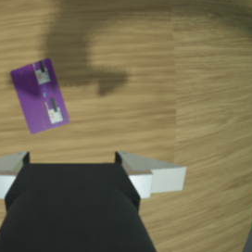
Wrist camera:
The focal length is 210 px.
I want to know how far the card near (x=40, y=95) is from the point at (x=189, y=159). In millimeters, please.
Around 238 mm, point to point.
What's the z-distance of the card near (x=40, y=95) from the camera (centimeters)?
Roughly 24.2 cm from the viewpoint.
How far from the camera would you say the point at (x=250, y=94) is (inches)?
I'd estimate 13.2 in.
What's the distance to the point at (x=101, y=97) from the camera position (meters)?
The point at (x=101, y=97) sits about 0.264 m away.
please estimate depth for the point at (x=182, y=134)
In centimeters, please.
Maybe 30.9 cm.
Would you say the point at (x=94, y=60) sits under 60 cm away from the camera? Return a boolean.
True
